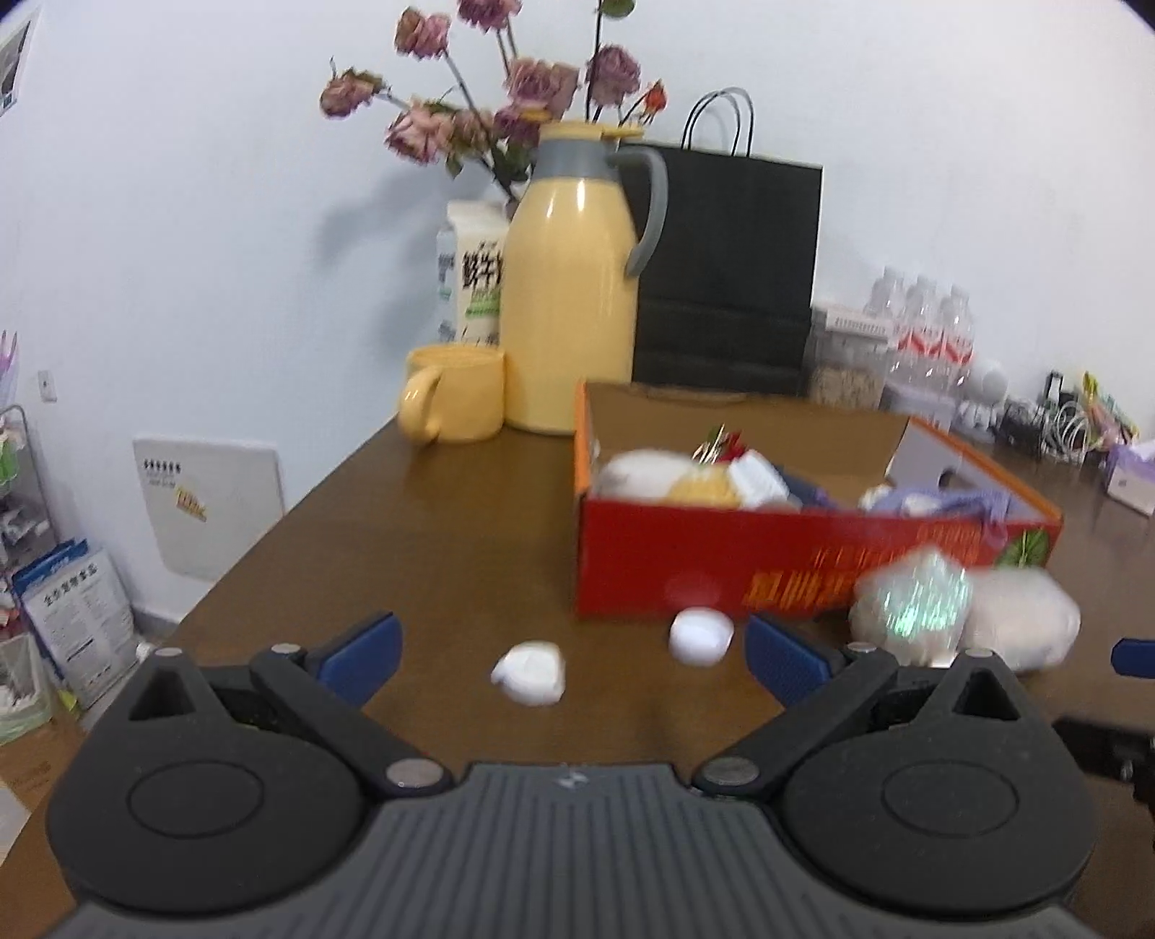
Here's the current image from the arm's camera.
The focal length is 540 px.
* **the yellow thermos jug_width:** 5.2 inches
* **distance from the yellow thermos jug at <575, 256> to the red cardboard box at <643, 555>:** 12.8 inches
* **nearer item, the red cardboard box at <643, 555> vs the milk carton:** The red cardboard box
